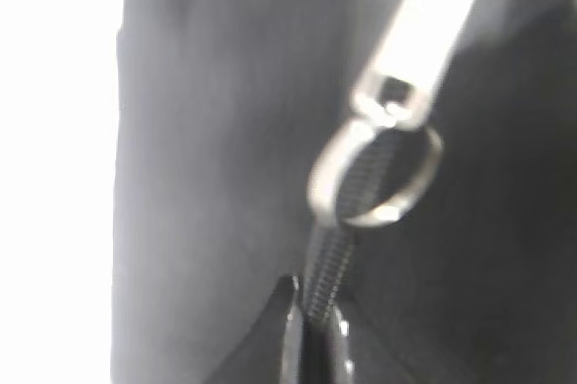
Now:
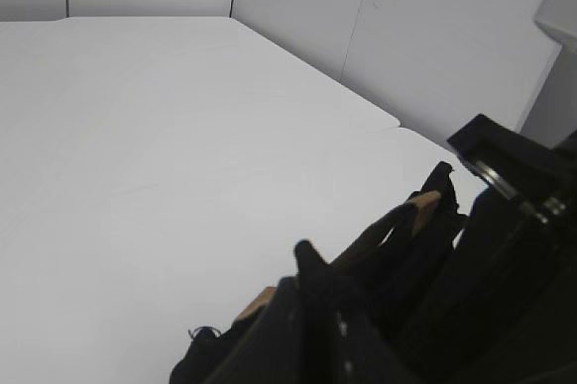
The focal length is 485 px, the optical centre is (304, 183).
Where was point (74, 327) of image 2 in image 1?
out of view
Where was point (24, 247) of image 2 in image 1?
out of view
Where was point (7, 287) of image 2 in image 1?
out of view
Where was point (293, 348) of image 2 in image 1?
on the gripper
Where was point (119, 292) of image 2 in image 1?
out of view
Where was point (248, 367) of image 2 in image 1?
on the gripper
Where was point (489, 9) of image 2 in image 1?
out of view
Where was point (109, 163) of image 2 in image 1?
out of view
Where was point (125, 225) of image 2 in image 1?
out of view
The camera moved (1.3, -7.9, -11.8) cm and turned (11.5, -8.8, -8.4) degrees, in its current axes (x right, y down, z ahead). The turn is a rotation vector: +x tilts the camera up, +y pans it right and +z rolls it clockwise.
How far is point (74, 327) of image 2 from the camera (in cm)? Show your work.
Match in image 1: out of view, so can't triangulate
Estimated depth ≈ 34.9 cm
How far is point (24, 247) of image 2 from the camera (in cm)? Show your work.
Match in image 1: out of view, so can't triangulate
Estimated depth ≈ 39.8 cm
